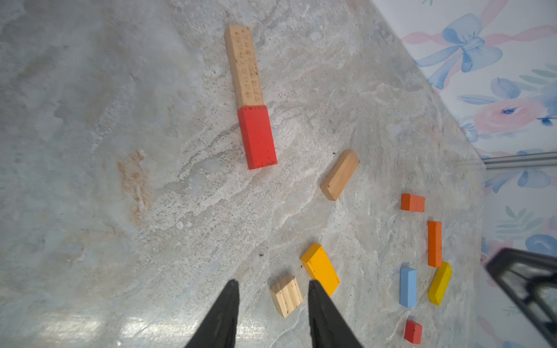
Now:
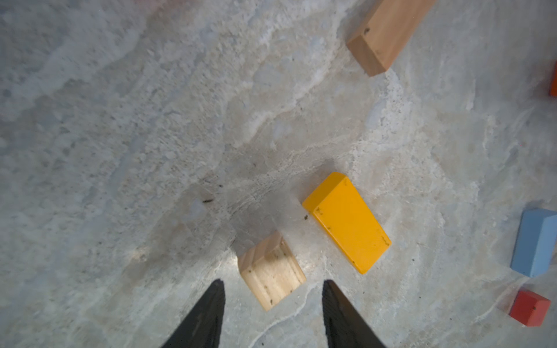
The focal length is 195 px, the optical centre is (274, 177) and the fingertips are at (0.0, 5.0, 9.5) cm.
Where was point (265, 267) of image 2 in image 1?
[286, 290]
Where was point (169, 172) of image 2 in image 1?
[248, 240]
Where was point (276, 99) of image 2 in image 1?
[293, 208]
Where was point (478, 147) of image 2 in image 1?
[374, 232]
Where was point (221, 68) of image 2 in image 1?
[274, 195]
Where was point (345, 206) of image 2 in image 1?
[321, 260]
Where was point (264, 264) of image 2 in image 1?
[286, 288]
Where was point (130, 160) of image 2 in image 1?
[234, 233]
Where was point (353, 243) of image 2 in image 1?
[324, 280]
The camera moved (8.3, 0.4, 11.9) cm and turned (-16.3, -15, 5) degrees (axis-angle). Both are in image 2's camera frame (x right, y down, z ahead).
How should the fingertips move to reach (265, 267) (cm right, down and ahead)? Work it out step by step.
Same point in image 1: (286, 290)
Lens distortion: small
With the camera's turn undone = (286, 290) rotated by (16.3, 15, -5) degrees = (342, 225)
Disparity in x = 342 - 265 = 77 px
Pixels from centre = 342 - 274 = 68 px
Depth = (focal length × move right - pixels from centre × move ahead) / disparity = (195 × 8.3 - 68 × 11.9) / 77 = (1618.5 - 809.2) / 77 = 809.3 / 77 = 10.5 cm
Right of the camera ≈ -0.5 cm
Down from the camera ≈ 4.6 cm
From the fingertips = (right, down, depth) - fingertips = (-0.5, 4.6, 10.5) - (0.0, 5.0, 9.5) = (-0.5, -0.4, 1.0) cm
If I closed now, would that point be between the fingertips? maybe
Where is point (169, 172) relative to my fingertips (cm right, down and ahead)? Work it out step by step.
Same point in image 1: (248, 240)
Lens distortion: small
With the camera's turn undone = (248, 240) rotated by (16.3, 15, -5) degrees = (303, 182)
Disparity in x = 303 - 169 = 134 px
Pixels from centre = 303 - 274 = 29 px
Depth = (focal length × move right - pixels from centre × move ahead) / disparity = (195 × 8.3 - 29 × 11.9) / 134 = (1618.5 - 345.1) / 134 = 1273.4 / 134 = 9.5 cm
Right of the camera = (x - centre x) × depth / focal length = (169 - 274) × 9.5 / 195 = -5.1 cm
Down from the camera = (y - centre y) × depth / focal length = (172 - 177) × 9.5 / 195 = -0.2 cm
From the fingertips = (right, down, depth) - fingertips = (-5.1, -0.2, 9.5) - (0.0, 5.0, 9.5) = (-5.1, -5.2, 0.0) cm
If I closed now, would that point be between the fingertips? no
